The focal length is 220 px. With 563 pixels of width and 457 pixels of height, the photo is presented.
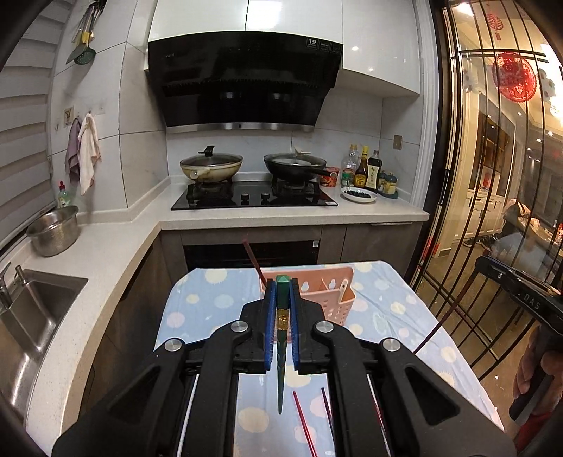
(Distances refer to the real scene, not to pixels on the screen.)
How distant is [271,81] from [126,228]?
0.908m

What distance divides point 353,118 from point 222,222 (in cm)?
112.6

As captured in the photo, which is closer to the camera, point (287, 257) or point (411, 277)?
point (287, 257)

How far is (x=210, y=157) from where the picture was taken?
0.951 metres

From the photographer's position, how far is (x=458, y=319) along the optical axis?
0.807 m

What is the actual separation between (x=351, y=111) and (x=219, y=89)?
2.839 feet

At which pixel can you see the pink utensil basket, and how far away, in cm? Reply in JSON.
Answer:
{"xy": [318, 294], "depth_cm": 34.9}

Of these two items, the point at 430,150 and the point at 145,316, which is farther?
the point at 430,150

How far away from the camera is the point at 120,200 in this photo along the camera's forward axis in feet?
2.281

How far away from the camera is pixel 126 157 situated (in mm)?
675

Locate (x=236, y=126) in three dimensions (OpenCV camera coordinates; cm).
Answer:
(-26.3, -58.7, 113.7)

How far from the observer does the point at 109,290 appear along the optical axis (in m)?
0.390

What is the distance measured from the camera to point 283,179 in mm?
1079

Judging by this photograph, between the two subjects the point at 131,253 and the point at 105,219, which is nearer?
the point at 131,253

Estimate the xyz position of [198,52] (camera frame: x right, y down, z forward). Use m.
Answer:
(-0.363, -0.766, 0.658)

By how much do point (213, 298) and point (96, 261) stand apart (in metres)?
0.405

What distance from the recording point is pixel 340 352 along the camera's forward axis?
0.057 meters

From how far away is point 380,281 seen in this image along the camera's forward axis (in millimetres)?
598
